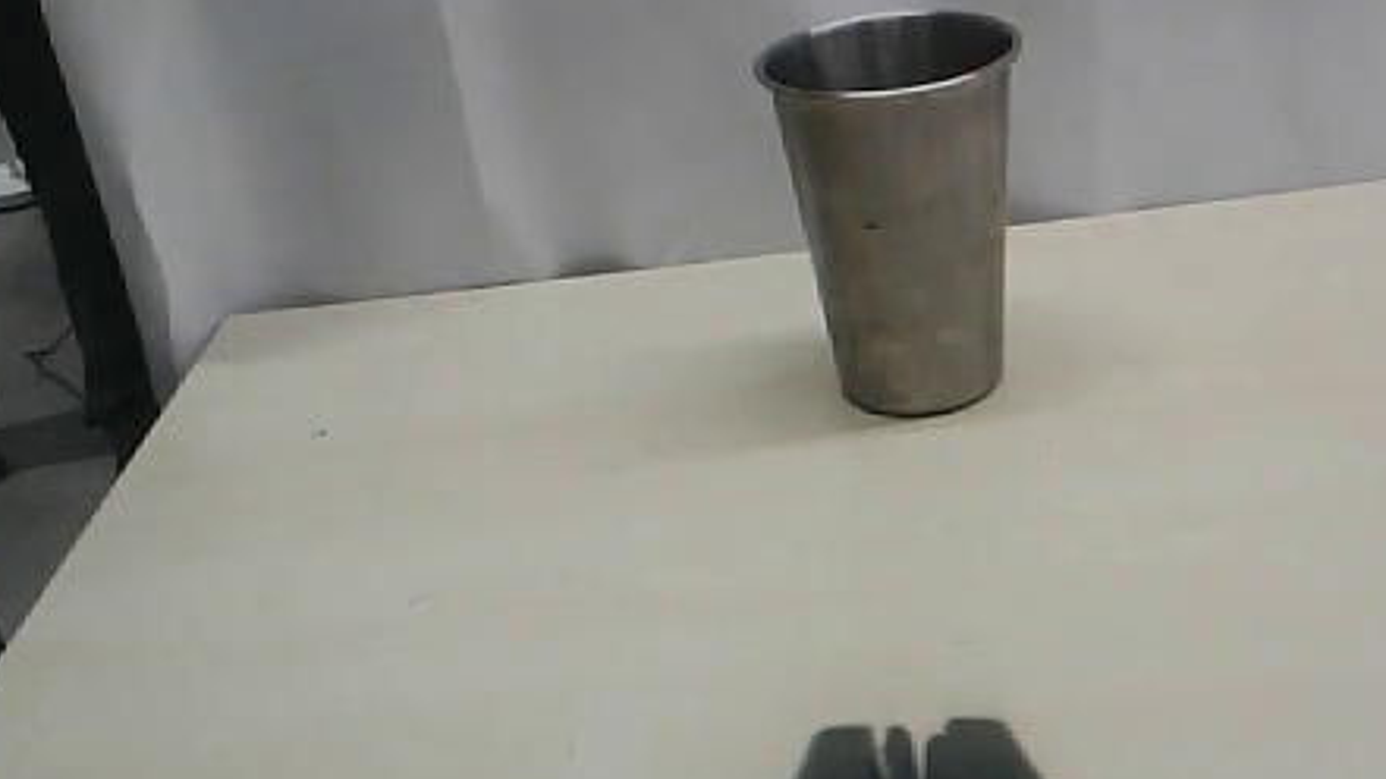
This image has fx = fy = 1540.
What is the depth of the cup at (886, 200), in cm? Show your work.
True size ~ 13.7 cm
Edges: (886, 14), (886, 416)
Size in the image = 416 - 14 = 402 px
Distance = focal length * true size / size in the image = 1540 * 13.7 / 402 = 52.5 cm
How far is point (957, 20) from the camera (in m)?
0.523
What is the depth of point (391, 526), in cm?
49.9
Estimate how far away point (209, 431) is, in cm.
56.2
